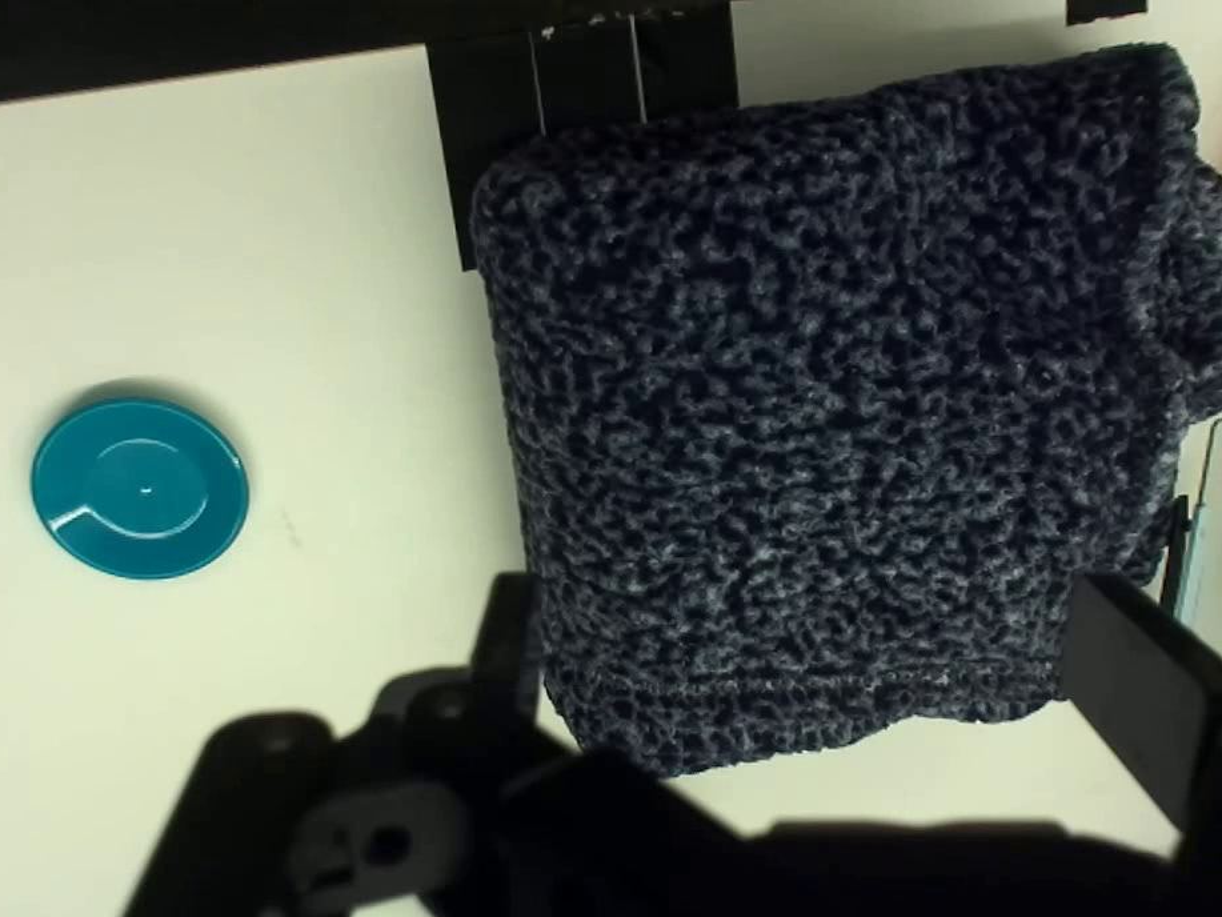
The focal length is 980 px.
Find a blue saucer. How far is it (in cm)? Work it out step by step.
Pixel: (140, 489)
Endpoints: (139, 397), (139, 579)
Apparent size = 579 - 397 = 182 px
Real size: about 9.5 cm
Depth = focal length * real size / apparent size = 980 * 9.5 / 182 = 51.2 cm
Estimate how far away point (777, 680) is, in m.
0.462
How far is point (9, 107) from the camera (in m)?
0.433
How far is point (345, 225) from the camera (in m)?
0.477
